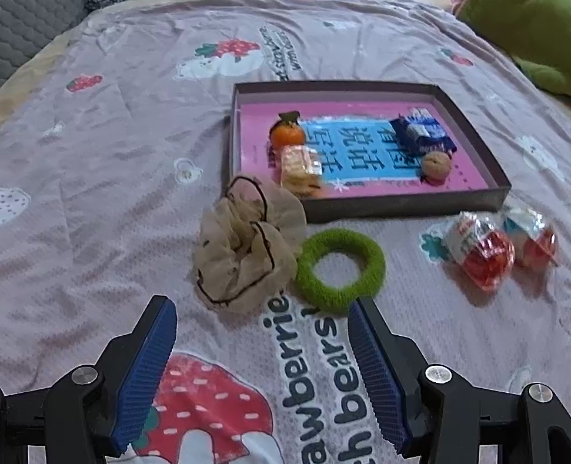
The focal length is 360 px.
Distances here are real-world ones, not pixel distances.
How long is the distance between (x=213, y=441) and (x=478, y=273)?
236 mm

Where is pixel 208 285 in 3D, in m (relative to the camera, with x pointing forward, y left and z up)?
(0.275, 0.059, -0.042)

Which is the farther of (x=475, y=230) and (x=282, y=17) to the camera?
(x=282, y=17)

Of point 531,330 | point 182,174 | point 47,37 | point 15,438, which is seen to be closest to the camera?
point 15,438

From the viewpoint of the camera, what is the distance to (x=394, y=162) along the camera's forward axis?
1.320 feet

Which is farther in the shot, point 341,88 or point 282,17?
point 282,17

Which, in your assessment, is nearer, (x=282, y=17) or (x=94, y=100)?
(x=94, y=100)

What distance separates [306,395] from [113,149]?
1.145 ft

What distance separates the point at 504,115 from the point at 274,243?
465mm

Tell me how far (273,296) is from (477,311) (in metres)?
0.17

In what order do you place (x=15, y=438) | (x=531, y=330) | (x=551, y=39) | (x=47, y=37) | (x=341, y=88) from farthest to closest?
(x=47, y=37) > (x=551, y=39) > (x=341, y=88) > (x=531, y=330) > (x=15, y=438)

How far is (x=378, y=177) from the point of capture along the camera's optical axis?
0.38 metres

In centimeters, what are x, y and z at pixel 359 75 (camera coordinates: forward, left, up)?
(53.9, -12.1, 24.9)

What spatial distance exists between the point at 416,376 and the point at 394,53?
0.66 metres

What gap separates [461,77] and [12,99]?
827 millimetres

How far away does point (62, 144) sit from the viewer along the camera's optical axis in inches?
15.86

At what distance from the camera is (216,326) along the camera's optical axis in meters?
0.27

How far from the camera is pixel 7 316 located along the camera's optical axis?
0.797 feet

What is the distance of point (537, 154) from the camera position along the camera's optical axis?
423mm

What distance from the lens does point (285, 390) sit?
231 millimetres

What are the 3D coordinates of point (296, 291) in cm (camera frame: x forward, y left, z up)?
(28.8, -0.9, -4.7)

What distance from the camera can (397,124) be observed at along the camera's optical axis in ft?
1.39

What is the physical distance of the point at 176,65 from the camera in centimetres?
54.5
